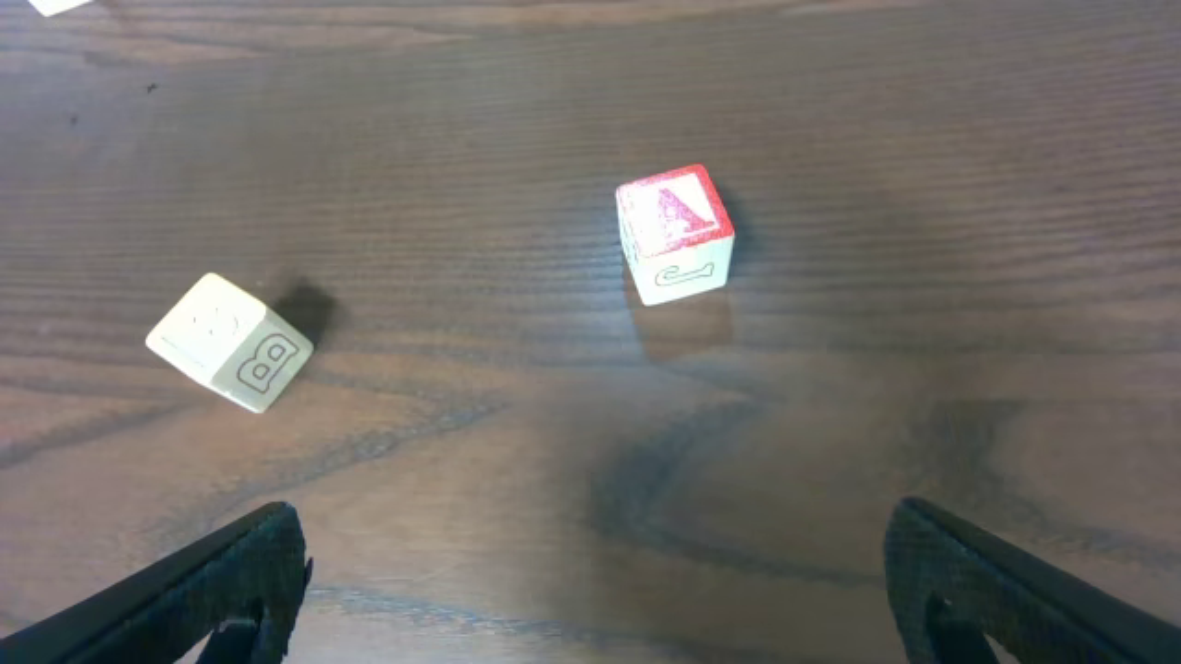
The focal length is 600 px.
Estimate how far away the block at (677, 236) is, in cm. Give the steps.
Actual span ≈ 4.1 cm
Opposite edges: (660, 173), (693, 294)
Apparent span = √((693 − 660)² + (294 − 173)²) = 125 px
Distance from the camera = focal length × actual span ÷ apparent span = 600 × 4.1 ÷ 125 = 19.7 cm
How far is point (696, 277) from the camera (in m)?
0.194
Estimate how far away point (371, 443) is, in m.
0.194
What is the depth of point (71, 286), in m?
0.236
